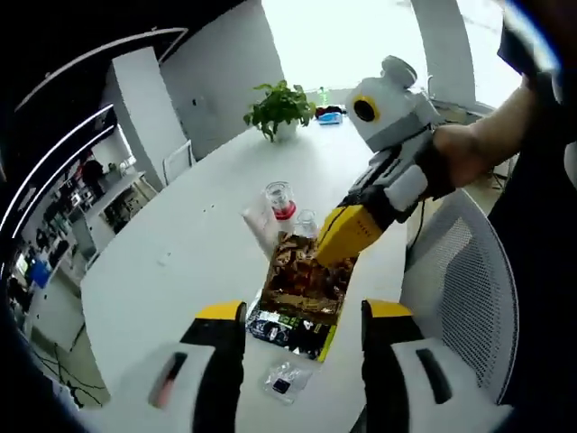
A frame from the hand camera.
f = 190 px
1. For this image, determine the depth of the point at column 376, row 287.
About 29.9 cm
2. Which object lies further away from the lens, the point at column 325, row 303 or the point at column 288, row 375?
The point at column 288, row 375
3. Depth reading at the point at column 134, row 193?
About 236.4 cm
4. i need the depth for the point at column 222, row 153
About 112.0 cm
